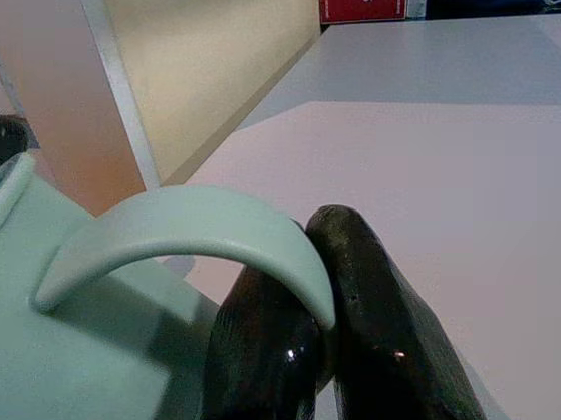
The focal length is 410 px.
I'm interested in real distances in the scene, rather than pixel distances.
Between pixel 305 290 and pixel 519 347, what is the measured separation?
0.135 meters

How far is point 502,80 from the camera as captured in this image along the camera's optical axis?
1.294ft

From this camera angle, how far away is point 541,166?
0.845 ft

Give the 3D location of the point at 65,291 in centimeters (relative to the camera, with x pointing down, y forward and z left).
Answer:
(1.3, 6.3, 3.3)

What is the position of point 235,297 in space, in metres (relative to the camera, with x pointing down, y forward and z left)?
(0.014, 0.067, 0.007)

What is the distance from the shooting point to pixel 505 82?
15.30 inches

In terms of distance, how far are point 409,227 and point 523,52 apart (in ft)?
1.219

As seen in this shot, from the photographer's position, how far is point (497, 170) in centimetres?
26.1

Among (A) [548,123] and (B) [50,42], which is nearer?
(B) [50,42]

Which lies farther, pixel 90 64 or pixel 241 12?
pixel 241 12

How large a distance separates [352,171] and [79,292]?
23.3cm

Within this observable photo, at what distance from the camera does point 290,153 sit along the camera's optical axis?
31.7 centimetres

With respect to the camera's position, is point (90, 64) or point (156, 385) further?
point (90, 64)

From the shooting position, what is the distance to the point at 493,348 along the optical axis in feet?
0.516

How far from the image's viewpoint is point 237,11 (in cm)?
43.9

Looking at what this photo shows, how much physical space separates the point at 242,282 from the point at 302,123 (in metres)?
0.311

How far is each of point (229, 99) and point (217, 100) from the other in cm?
2.9

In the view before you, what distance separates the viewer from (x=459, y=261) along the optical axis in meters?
0.198

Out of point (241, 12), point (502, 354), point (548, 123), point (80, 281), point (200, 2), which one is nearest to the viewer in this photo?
point (80, 281)

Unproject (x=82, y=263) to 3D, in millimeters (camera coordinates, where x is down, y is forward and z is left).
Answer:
(8, 62, 30)

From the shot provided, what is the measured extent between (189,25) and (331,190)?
211 millimetres

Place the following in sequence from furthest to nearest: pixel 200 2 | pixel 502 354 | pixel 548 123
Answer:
pixel 200 2
pixel 548 123
pixel 502 354

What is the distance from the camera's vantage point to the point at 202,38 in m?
0.378
